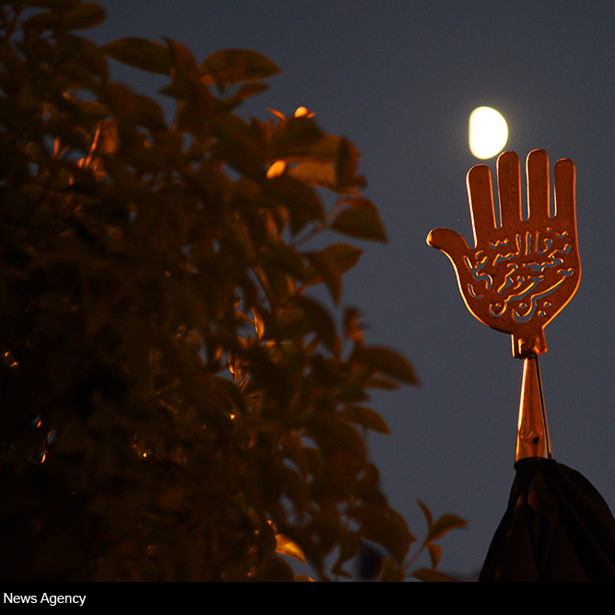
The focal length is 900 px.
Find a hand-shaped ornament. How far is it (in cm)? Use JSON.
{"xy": [518, 268], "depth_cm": 106.9}
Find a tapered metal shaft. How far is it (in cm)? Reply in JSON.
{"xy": [532, 415], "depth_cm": 100.4}
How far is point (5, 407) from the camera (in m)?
0.602
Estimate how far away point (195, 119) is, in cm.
60.0
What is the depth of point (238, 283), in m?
0.607
